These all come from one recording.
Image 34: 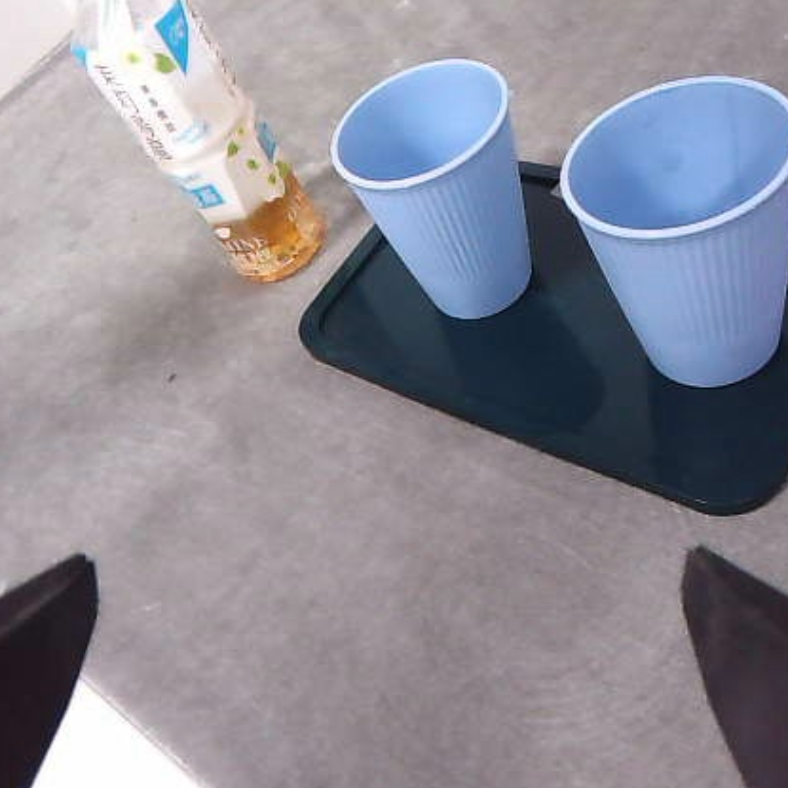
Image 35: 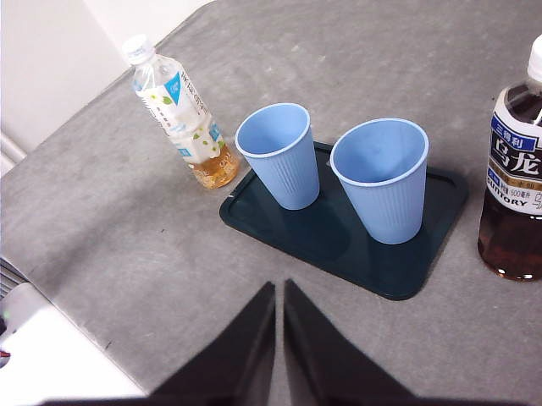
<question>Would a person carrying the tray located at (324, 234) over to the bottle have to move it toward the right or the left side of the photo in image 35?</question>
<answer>Left</answer>
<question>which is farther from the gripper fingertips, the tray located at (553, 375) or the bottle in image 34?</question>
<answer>The bottle</answer>
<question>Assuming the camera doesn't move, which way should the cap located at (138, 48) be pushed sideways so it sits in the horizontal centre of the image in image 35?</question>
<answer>Right</answer>
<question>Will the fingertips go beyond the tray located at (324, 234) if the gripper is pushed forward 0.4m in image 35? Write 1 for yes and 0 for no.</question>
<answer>1</answer>
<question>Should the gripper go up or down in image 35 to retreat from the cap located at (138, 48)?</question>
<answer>Down</answer>
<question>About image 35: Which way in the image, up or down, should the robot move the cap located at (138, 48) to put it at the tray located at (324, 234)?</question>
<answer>Down</answer>
